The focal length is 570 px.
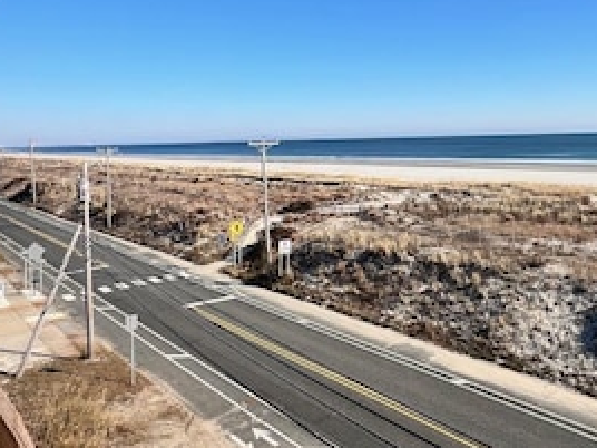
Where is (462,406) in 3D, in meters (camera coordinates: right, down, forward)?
(4.42, 4.61, 15.28)

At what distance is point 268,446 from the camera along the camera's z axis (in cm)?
1429

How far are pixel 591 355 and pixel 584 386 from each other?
1617 millimetres

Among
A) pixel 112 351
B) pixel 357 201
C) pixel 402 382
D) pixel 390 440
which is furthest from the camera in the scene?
pixel 357 201

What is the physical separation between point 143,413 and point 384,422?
19.7 feet

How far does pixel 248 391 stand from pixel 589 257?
15.6m

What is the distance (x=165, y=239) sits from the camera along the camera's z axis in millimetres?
40619

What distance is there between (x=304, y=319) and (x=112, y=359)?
674cm

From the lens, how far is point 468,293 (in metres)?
22.4

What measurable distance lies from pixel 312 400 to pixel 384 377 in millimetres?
2324

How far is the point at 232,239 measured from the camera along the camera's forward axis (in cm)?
3273

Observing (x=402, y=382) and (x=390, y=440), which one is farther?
(x=402, y=382)

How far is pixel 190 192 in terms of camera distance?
55.5 meters

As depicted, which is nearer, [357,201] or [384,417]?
[384,417]

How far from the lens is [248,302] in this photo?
26078mm

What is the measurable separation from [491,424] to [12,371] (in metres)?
13.8

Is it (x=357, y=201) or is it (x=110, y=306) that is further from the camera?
(x=357, y=201)

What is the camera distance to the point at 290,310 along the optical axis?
2453cm

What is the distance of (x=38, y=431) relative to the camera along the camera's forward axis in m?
15.3

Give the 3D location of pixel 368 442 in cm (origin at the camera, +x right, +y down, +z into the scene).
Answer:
(182, 483, 1400)

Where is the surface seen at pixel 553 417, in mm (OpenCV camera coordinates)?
(6520, 4762, 14385)

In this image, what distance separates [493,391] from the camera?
52.7 ft

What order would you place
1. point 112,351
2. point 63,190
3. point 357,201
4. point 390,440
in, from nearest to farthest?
point 390,440
point 112,351
point 357,201
point 63,190
